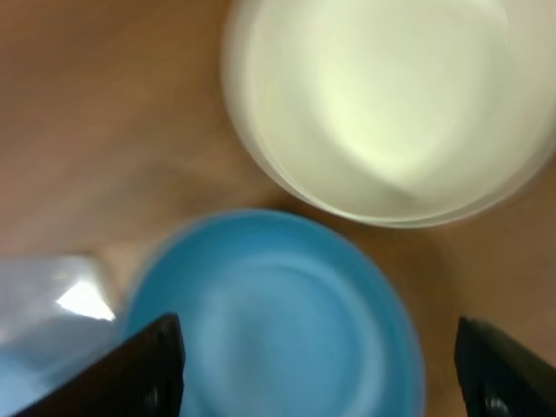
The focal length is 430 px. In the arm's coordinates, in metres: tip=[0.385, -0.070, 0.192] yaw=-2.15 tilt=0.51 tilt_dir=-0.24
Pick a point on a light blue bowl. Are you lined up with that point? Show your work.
Light blue bowl: pixel (303, 348)
Spot straight below the gripper: (386, 241)
Offset right in the picture ~ -0.059 m
Offset up in the picture ~ -0.077 m
Picture right, in the arm's axes = (cos(yaw), sin(yaw)) = (cos(-2.15), sin(-2.15)) = (-0.547, -0.837)
Picture up, in the arm's axes = (-sin(yaw), cos(yaw)) = (0.837, -0.547)
Move = offset right * picture right + offset up * picture up = -0.059 * (-0.547, -0.837) + (-0.077) * (0.837, -0.547) = (-0.032, 0.092) m
Goal = tip + move = (0.385, -0.070) + (-0.032, 0.092) = (0.353, 0.022) m
Length of the move = sqrt((-0.032)**2 + 0.092**2) = 0.097 m
Lined up (within 0.02 m)? 0.097 >= 0.02, so no
